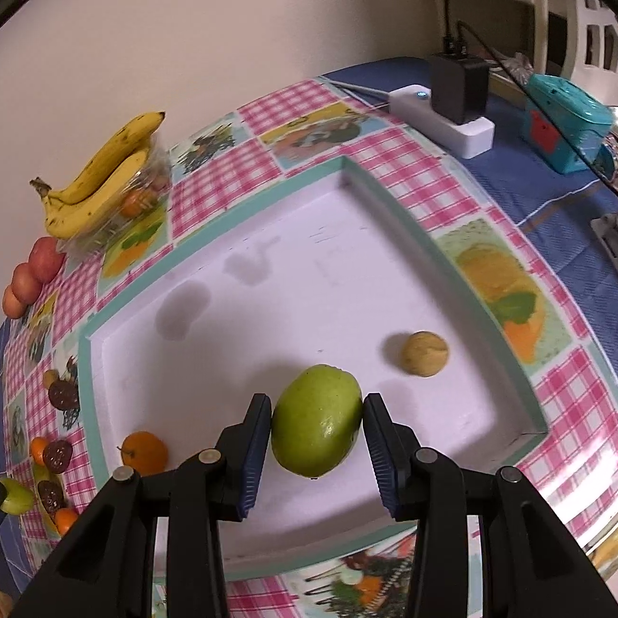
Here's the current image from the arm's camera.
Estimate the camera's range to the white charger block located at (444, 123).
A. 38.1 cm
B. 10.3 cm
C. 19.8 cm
C.
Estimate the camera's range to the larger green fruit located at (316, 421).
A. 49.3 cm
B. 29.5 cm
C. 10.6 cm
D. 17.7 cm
C.
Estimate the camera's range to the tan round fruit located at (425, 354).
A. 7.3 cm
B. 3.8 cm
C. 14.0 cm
C.
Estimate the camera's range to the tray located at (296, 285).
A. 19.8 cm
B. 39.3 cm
A.
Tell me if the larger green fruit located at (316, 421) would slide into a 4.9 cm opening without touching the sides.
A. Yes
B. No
A.
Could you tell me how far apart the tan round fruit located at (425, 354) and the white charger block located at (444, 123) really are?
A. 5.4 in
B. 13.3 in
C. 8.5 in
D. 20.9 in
C.
